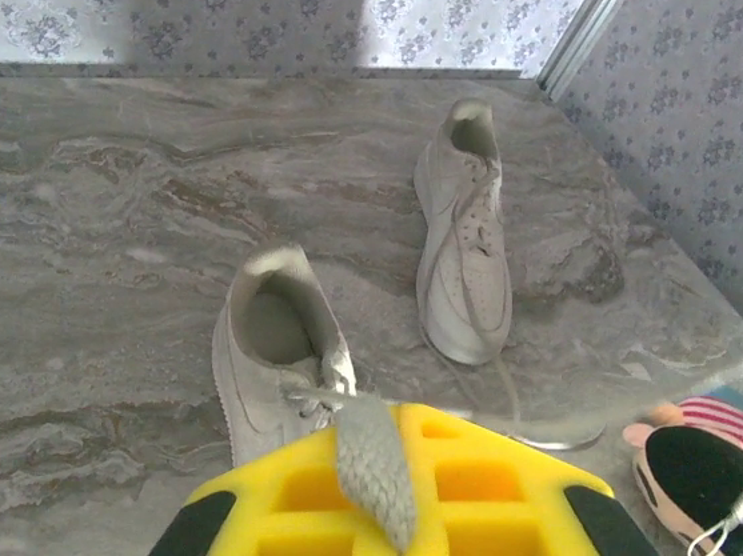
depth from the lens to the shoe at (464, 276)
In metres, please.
0.476 m

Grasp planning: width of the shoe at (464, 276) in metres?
0.076 m

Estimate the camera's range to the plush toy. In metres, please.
0.422 m

